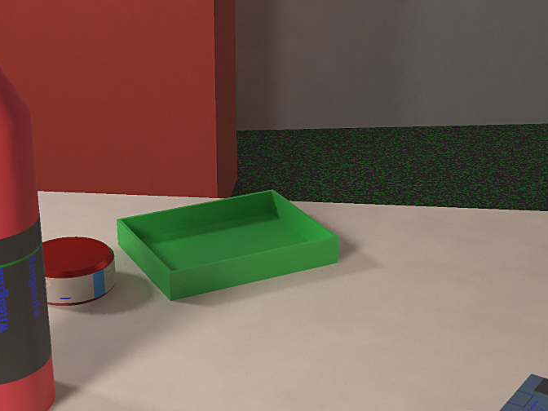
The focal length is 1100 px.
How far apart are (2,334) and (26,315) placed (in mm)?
22

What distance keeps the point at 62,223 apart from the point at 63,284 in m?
0.197

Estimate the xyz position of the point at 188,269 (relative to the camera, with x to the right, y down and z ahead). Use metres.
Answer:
(-0.079, 0.059, 1.011)

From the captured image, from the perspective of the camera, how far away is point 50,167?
261.6 cm

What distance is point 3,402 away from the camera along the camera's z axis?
81.1 cm

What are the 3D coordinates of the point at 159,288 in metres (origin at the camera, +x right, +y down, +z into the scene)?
(-0.108, 0.078, 1.035)

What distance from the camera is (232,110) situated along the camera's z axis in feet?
9.246

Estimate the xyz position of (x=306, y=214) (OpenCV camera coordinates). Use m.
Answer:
(0.033, 0.010, 1.129)

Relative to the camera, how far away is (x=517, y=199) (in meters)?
2.838

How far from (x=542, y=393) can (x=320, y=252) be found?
0.311m

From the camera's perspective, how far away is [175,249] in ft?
3.648

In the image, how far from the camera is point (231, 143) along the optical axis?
2.812m

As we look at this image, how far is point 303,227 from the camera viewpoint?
1.136m

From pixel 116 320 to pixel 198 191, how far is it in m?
1.628

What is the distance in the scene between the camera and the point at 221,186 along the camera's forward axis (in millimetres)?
2664

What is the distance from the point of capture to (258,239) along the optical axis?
44.66 inches
